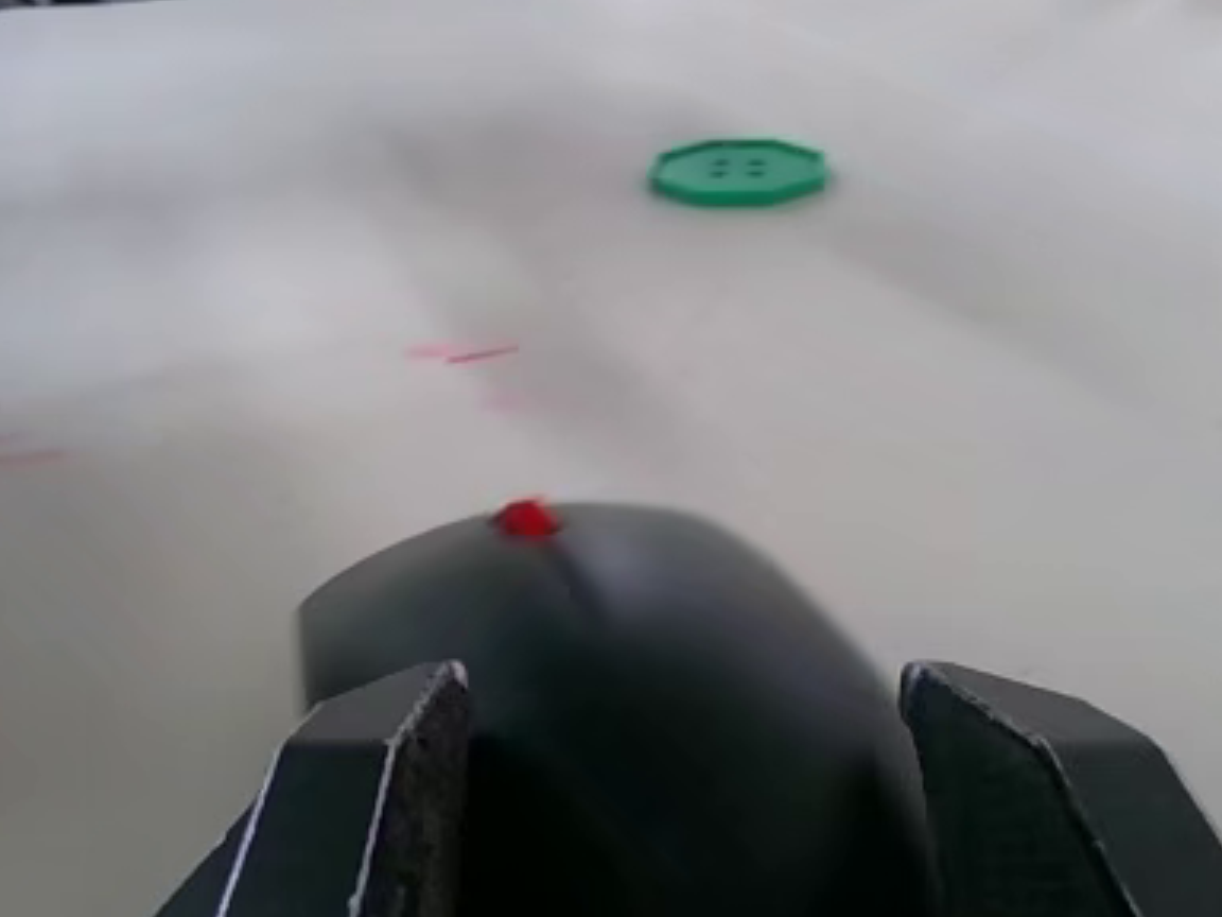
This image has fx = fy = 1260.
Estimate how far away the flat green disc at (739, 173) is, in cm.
31.3
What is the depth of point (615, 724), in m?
0.099
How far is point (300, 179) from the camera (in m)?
0.338
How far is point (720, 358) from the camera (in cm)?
23.3
